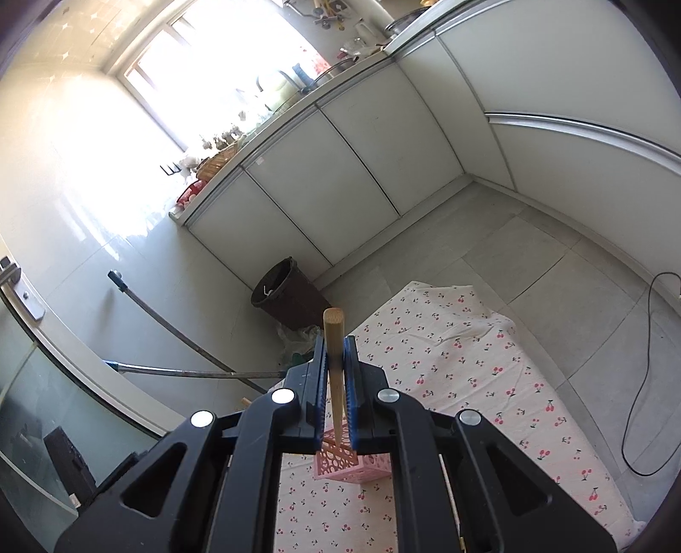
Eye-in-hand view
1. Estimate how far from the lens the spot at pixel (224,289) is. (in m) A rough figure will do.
1.10 m
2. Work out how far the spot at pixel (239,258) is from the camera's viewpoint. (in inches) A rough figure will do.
47 in
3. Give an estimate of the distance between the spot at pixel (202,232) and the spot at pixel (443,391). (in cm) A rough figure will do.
115 cm
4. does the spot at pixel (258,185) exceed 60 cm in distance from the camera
yes
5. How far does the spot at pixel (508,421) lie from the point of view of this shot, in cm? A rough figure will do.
26 cm
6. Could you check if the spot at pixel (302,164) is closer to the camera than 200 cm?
yes
